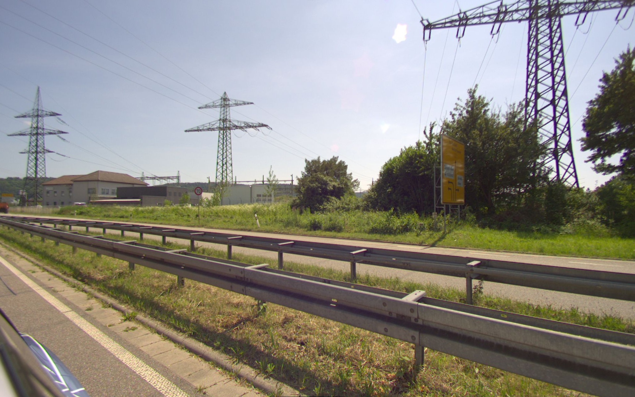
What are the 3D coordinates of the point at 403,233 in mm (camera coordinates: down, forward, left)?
(1830, 17047, -4725)

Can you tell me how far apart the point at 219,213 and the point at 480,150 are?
25.2 meters

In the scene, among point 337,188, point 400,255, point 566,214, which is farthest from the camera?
point 337,188

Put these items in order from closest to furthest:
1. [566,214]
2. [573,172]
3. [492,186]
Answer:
[566,214] < [492,186] < [573,172]

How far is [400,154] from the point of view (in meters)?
25.5

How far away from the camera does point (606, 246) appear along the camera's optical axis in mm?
13391

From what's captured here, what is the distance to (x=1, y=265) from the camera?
812 cm

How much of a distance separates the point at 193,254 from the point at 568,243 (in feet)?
49.8

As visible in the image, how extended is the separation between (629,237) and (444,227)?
826 centimetres

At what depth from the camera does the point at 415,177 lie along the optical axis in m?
26.5

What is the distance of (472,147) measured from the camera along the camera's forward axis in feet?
69.3

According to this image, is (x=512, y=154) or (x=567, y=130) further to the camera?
(x=567, y=130)

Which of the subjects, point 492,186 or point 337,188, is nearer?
point 492,186

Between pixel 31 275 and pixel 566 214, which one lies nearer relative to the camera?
pixel 31 275

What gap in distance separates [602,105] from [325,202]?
68.0 feet

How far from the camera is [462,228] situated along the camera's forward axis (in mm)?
17576

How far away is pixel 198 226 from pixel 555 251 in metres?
25.0

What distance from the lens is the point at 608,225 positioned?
56.4ft

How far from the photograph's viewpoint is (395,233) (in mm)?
17495

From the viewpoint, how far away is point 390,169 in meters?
27.8

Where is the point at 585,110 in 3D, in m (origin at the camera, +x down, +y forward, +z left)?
(-5.78, 22.67, -18.78)

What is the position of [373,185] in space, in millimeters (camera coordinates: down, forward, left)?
(-1038, 28992, -5384)

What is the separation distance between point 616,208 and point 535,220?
3720 mm
